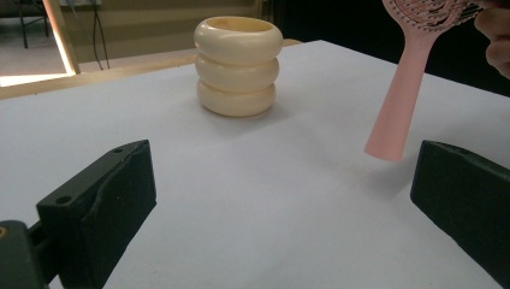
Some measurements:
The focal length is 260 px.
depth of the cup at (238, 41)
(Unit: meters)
0.268m.
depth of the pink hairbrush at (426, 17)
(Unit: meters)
0.197m.
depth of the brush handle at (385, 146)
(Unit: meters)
0.222m.
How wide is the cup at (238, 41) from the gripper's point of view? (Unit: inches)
3.8in.
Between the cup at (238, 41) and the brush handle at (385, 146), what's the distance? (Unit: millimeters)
173mm.
